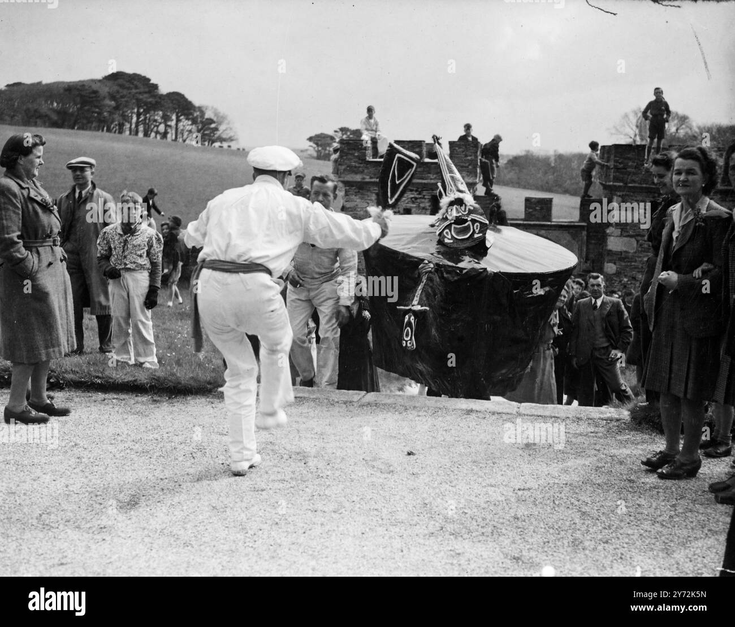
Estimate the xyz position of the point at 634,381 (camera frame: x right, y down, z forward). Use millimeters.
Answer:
(4004, 1013, 11242)

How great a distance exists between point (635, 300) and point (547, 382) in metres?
2.63

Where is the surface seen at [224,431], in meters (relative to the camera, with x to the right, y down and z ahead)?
(-1.07, 0.88, 5.60)

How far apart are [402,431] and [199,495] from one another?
1.86 metres

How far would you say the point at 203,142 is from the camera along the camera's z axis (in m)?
25.4

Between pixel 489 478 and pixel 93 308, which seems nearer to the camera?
pixel 489 478

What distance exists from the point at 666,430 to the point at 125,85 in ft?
70.8

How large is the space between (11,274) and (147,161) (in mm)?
18776

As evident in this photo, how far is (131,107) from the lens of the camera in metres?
23.8

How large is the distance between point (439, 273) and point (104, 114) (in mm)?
19166

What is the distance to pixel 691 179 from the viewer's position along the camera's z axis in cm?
448

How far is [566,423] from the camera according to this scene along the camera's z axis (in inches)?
235

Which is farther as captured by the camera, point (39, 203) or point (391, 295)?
point (391, 295)

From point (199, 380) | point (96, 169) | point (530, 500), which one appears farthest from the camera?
point (96, 169)

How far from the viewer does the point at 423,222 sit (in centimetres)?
856

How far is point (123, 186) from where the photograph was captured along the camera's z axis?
21.3 metres

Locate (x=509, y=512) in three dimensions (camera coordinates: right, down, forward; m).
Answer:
(0.77, 1.08, 4.07)

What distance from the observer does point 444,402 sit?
21.3 ft

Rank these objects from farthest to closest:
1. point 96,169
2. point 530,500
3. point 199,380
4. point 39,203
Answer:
point 96,169 > point 199,380 > point 39,203 > point 530,500

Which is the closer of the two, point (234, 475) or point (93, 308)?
point (234, 475)

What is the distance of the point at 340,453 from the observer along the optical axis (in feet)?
16.7

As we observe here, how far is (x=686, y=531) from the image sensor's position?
3.82 metres

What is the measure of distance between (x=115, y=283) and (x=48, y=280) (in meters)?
2.30
